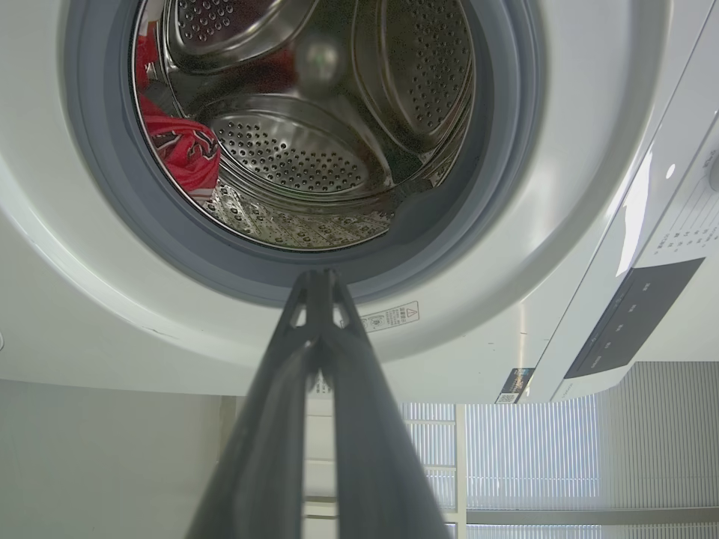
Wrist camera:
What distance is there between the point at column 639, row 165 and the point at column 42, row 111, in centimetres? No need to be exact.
Taking depth into account, the point at column 639, row 165 and the point at column 42, row 111 are 45 cm apart.
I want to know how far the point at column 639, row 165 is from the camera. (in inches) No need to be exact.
In camera coordinates, the point at column 639, row 165 has a depth of 11 in.
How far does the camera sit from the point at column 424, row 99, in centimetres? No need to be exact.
The point at column 424, row 99 lies at roughly 61 cm from the camera.
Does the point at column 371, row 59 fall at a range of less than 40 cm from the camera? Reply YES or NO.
NO
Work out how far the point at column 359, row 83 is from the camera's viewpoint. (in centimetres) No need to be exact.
In camera coordinates, the point at column 359, row 83 has a depth of 60 cm.
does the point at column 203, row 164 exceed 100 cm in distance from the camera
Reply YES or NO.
NO
